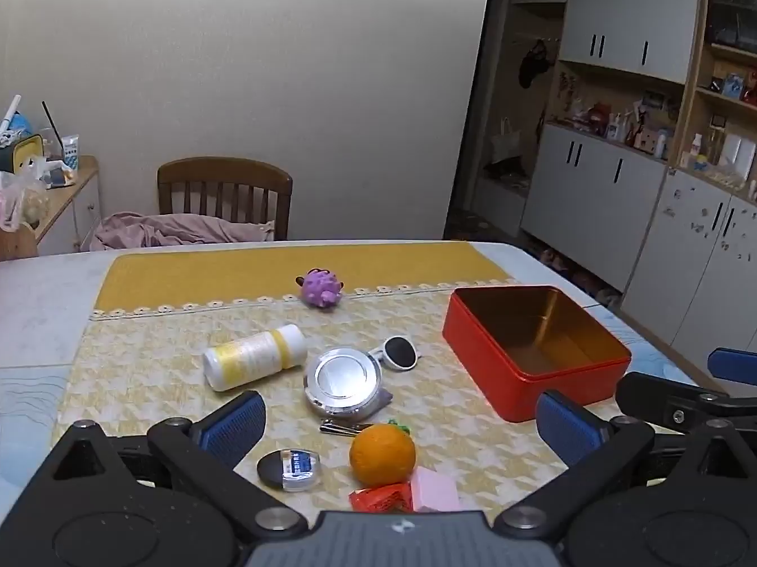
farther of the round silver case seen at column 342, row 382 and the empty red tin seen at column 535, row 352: the empty red tin
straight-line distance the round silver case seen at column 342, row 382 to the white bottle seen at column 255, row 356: 9.2 centimeters
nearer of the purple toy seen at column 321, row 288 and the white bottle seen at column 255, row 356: the white bottle
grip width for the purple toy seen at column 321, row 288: 5.7 centimeters
